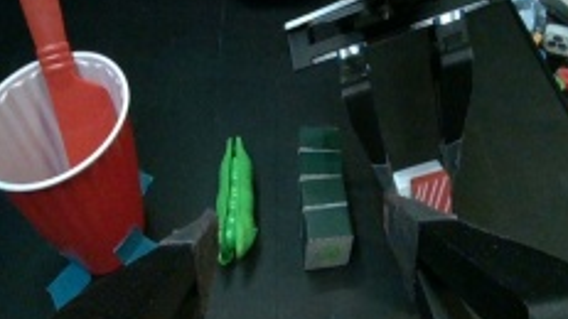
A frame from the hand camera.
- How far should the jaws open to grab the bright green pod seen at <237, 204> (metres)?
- 0.033 metres or so.
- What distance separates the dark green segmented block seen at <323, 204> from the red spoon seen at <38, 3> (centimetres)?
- approx 23.4 centimetres
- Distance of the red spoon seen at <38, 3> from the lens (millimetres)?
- Roughly 265 millimetres.
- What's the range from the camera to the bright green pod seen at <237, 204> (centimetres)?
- 32.1 centimetres, roughly.
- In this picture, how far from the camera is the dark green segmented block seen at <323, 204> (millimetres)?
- Roughly 312 millimetres.
